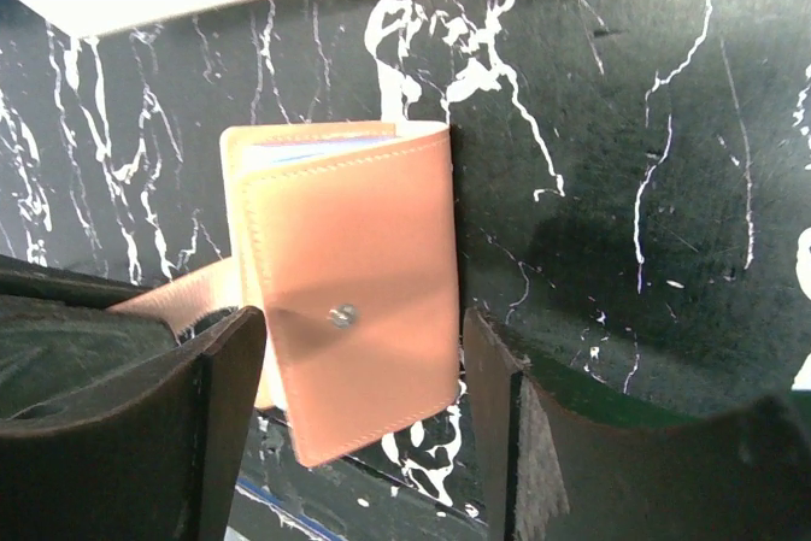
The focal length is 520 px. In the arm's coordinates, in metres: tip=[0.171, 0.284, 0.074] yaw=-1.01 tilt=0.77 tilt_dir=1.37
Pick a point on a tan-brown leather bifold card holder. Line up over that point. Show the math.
Tan-brown leather bifold card holder: pixel (339, 188)
Going straight down, the gripper lands at: (425, 276)
Error right in the picture: about -0.015 m
Error up in the picture: about 0.034 m
Picture right, in the arm's axes = (cos(yaw), sin(yaw)) = (cos(-1.01), sin(-1.01)) = (0.532, -0.847)
Picture up, in the arm's axes = (-sin(yaw), cos(yaw)) = (0.847, 0.532)
Move = error right * picture right + error up * picture up = -0.015 * (0.532, -0.847) + 0.034 * (0.847, 0.532) = (0.021, 0.031) m
Goal = tip + move = (0.171, 0.284) + (0.021, 0.031) = (0.192, 0.315) m
Distance to move = sqrt(0.021^2 + 0.031^2) = 0.037 m
Lined up to begin with (within 0.02 m)? 0.037 >= 0.02, so no
